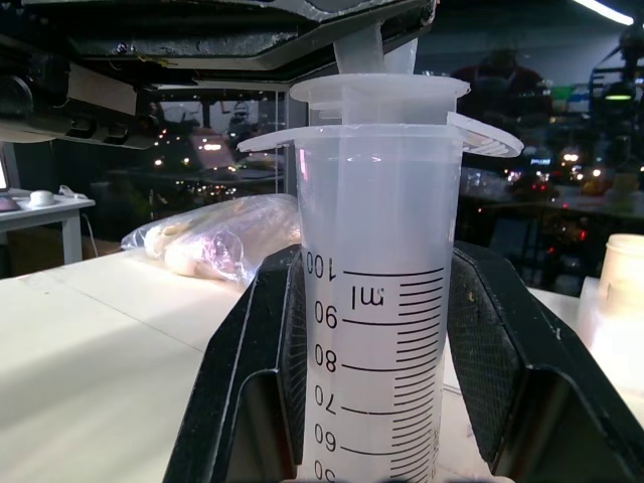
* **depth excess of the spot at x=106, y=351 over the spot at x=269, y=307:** 31 cm
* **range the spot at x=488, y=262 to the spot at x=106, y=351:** 40 cm
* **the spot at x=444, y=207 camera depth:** 8 cm
